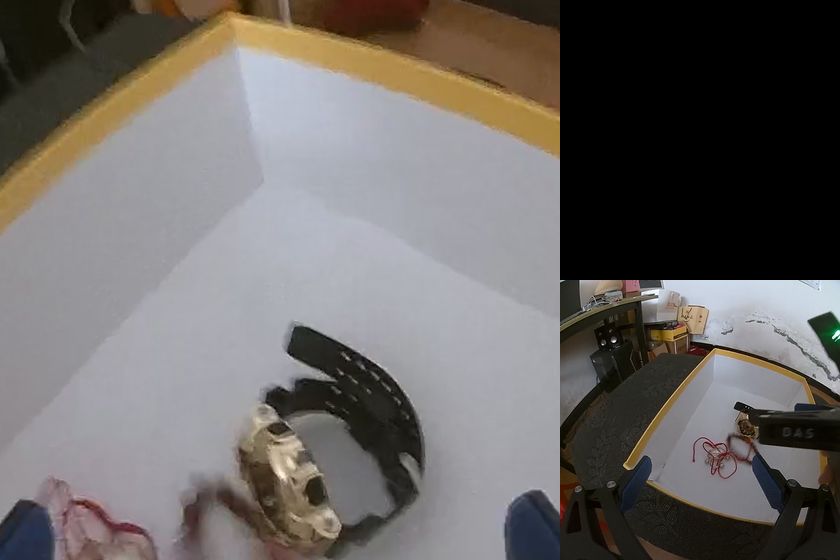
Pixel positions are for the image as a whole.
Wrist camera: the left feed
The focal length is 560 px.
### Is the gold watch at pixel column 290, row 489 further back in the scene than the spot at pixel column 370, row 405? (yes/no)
No

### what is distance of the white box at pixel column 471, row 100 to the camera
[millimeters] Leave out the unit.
192

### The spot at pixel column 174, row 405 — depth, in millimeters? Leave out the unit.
243

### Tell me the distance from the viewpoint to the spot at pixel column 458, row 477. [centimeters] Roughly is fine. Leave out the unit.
21

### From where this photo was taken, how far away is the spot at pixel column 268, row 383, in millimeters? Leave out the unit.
245

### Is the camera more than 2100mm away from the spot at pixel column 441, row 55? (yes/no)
No

